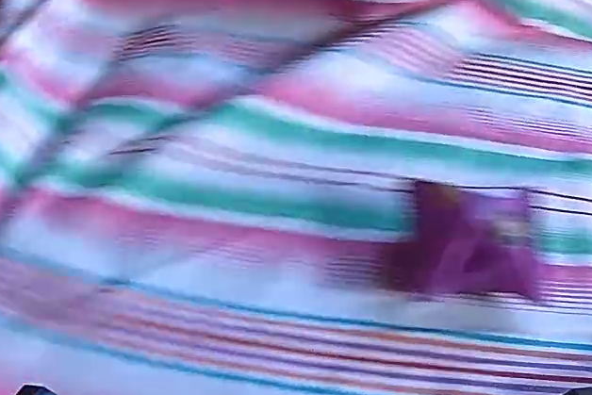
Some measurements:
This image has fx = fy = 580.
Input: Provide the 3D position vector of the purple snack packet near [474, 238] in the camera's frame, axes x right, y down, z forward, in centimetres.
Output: 6.4, 0.7, 21.3
